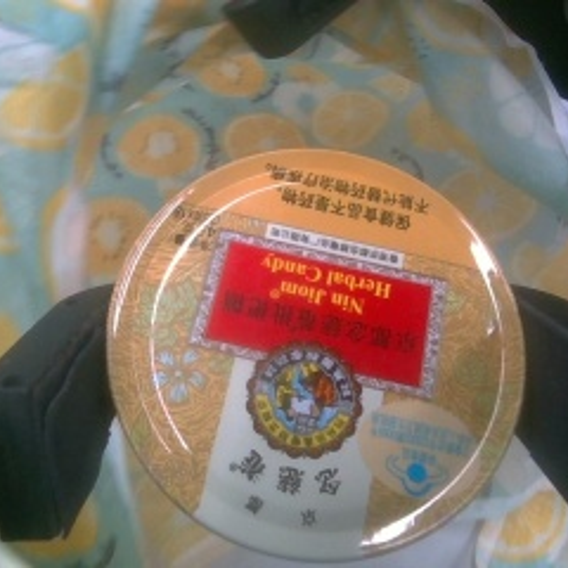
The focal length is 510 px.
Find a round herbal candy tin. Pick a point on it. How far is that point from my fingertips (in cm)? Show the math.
Where the fingertips would meet: at (304, 313), depth: about 11.2 cm
Round herbal candy tin: at (315, 337), depth: about 7.2 cm
Forward = object depth - fingertip depth = 7.2 - 11.2 = -4.0 cm
Right of the fingertips: about -0.2 cm
Down from the fingertips: about 0.1 cm
Total distance = sqrt(forward^2 + right^2 + down^2) = sqrt((-4.0)^2 + (-0.2)^2 + 0.1^2) = 4.0 cm
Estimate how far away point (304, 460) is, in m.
0.069
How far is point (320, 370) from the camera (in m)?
0.071
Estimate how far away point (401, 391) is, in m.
0.072
